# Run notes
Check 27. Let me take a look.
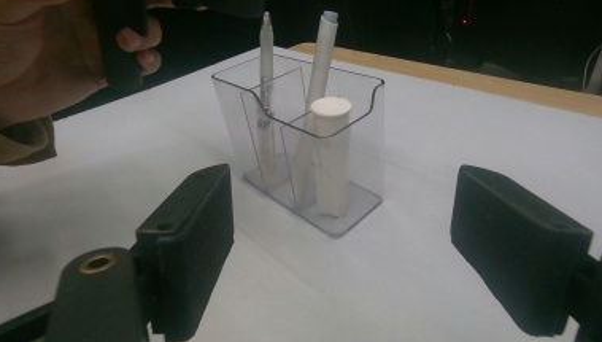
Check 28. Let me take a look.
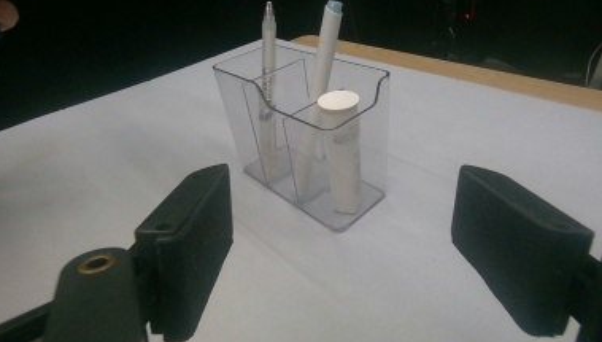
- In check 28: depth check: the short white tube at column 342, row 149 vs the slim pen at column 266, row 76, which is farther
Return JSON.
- {"value": "slim pen"}
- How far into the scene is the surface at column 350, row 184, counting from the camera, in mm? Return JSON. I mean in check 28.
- {"value_mm": 236}
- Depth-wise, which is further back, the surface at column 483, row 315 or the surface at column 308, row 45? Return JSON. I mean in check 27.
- {"value": "surface at column 308, row 45"}
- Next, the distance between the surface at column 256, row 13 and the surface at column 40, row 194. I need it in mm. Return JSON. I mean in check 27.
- {"value_mm": 318}
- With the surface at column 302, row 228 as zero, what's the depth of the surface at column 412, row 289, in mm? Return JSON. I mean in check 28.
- {"value_mm": -52}
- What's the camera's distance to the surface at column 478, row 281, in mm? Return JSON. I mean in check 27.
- {"value_mm": 209}
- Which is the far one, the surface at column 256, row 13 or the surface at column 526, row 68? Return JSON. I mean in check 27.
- {"value": "surface at column 526, row 68"}
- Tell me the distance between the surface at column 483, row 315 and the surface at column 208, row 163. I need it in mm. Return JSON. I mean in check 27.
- {"value_mm": 276}
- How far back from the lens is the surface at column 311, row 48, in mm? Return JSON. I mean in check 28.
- {"value_mm": 606}
